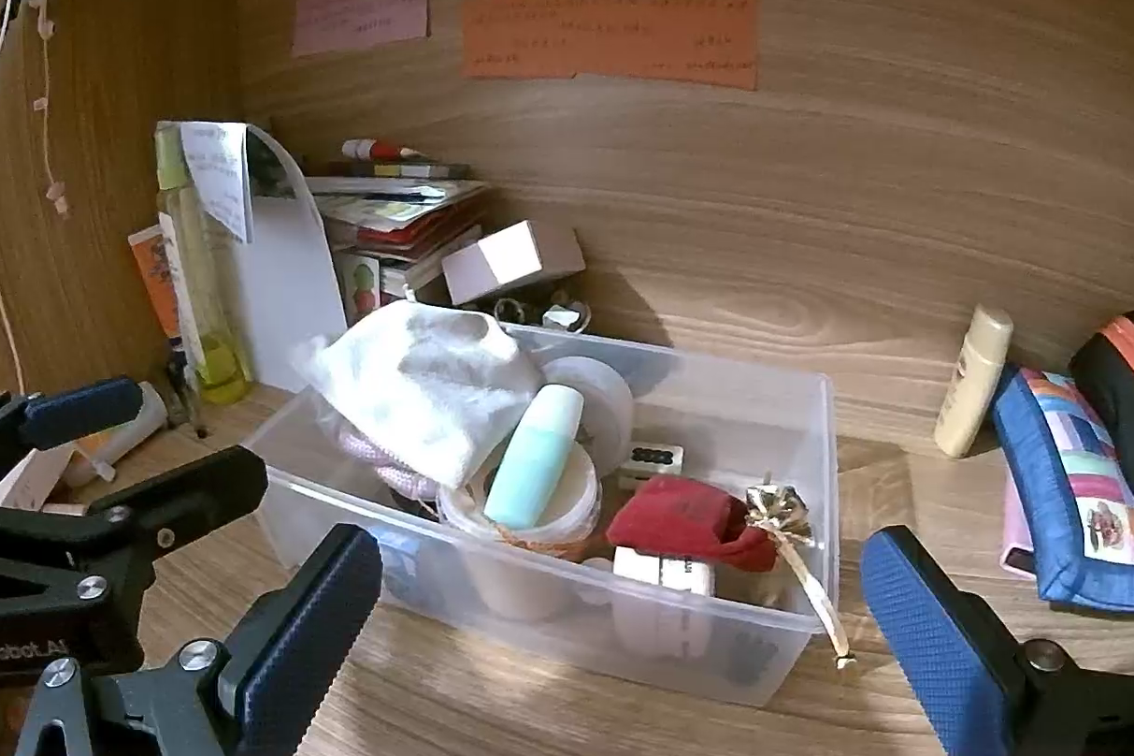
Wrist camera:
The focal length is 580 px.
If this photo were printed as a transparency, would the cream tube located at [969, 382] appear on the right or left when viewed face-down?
left
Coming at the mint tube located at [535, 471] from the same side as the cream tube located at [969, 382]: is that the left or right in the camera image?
right
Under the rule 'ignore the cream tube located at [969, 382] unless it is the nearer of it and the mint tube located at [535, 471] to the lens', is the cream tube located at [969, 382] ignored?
yes
